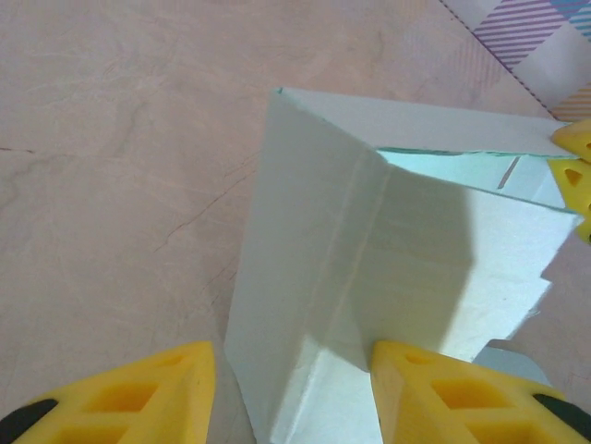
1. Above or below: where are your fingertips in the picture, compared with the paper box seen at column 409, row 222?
below
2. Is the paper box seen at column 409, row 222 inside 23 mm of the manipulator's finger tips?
no
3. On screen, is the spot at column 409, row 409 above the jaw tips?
no
